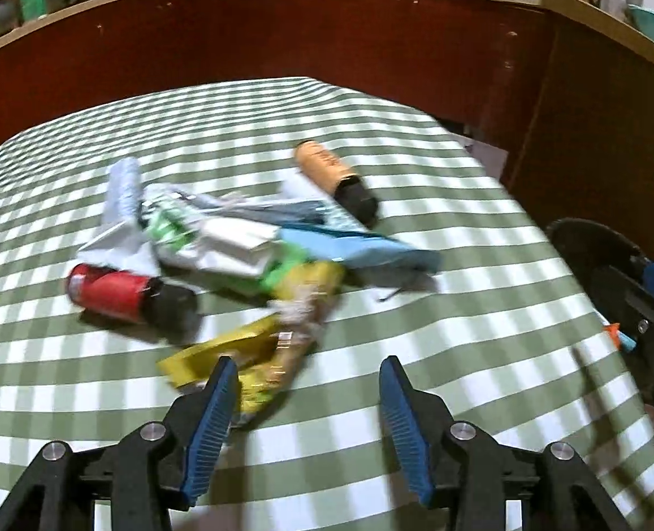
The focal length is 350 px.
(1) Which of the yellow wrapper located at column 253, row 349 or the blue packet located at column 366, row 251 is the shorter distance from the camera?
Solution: yellow wrapper
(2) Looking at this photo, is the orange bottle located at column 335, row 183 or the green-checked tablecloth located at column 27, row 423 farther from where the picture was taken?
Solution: orange bottle
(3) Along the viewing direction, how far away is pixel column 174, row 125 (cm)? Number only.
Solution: 31.8
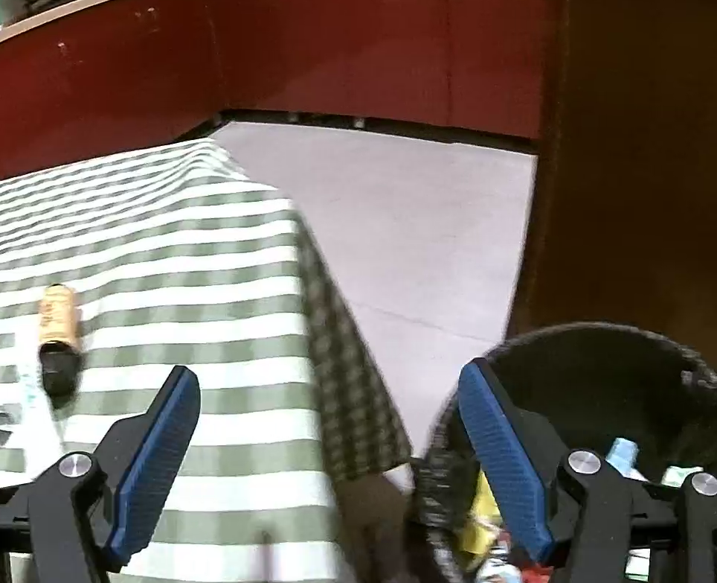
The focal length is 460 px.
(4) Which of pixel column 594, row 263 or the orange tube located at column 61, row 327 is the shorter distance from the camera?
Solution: orange tube located at column 61, row 327
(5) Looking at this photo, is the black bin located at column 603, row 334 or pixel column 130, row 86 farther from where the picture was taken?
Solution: pixel column 130, row 86
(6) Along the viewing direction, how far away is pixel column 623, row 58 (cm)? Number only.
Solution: 33.9
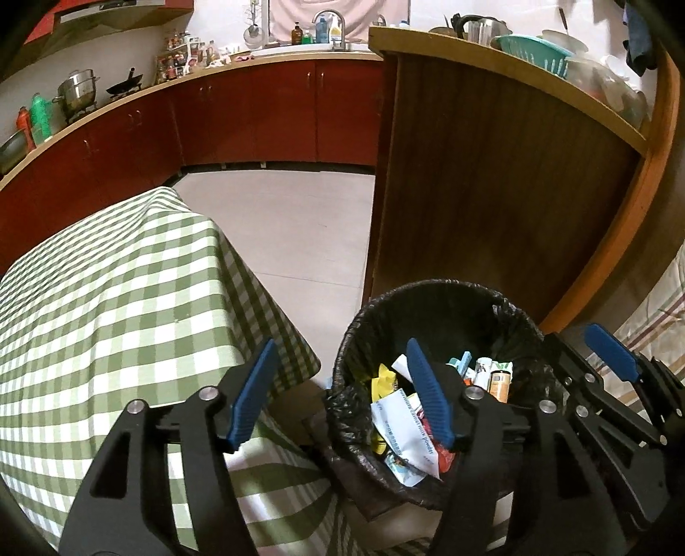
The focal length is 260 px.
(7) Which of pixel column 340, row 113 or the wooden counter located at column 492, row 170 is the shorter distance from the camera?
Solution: wooden counter located at column 492, row 170
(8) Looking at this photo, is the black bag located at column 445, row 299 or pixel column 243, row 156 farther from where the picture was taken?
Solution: pixel column 243, row 156
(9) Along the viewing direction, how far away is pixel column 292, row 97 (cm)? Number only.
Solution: 120.4
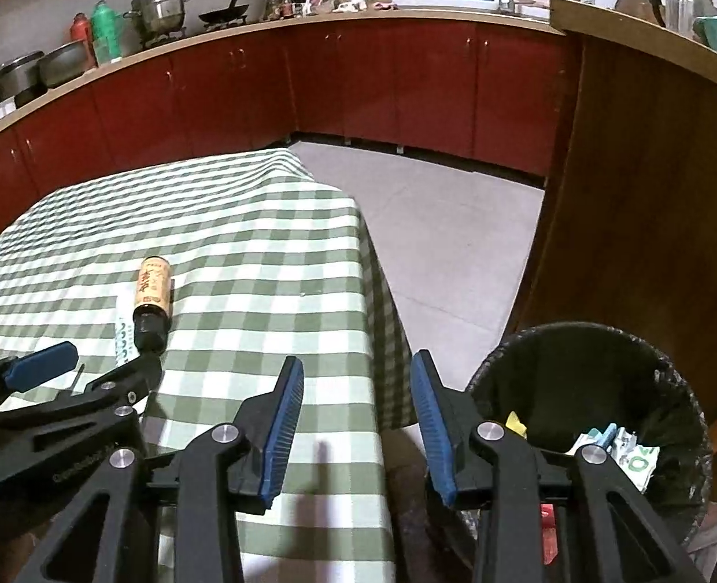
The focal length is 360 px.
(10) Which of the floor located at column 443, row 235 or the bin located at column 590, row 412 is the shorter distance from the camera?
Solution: bin
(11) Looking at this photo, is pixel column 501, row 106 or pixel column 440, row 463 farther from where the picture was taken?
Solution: pixel column 501, row 106
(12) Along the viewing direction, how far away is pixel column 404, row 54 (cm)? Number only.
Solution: 131.1
